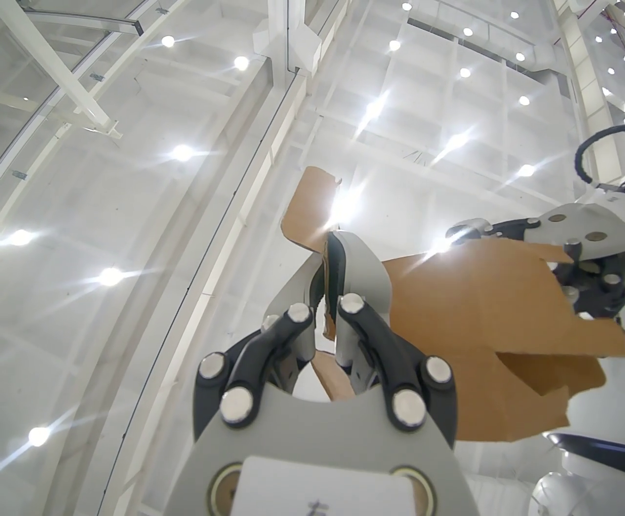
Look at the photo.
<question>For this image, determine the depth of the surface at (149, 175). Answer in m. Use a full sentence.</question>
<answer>Seen from the camera, the surface at (149, 175) lies at a depth of 3.68 m.</answer>
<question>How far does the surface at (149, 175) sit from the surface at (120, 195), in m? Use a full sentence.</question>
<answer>The distance from the surface at (120, 195) to the surface at (149, 175) is 0.54 m.</answer>
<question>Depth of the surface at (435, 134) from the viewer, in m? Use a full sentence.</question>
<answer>The surface at (435, 134) lies at roughly 4.24 m from the camera.</answer>
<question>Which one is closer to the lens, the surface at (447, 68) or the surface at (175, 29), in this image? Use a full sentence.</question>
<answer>Between the surface at (447, 68) and the surface at (175, 29), the one more in the foreground is the surface at (175, 29).</answer>
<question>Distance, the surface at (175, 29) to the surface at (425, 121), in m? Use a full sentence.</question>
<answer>The segment joining the surface at (175, 29) and the surface at (425, 121) has a length of 4.91 m.</answer>
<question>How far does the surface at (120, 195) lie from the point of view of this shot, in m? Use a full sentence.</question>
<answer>From the lens, the surface at (120, 195) is about 3.53 m away.</answer>
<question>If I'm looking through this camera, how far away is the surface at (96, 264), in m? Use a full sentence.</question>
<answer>From the lens, the surface at (96, 264) is about 3.34 m away.</answer>
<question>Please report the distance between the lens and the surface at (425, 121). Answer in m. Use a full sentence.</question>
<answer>The scene depth at the surface at (425, 121) is 4.22 m.</answer>
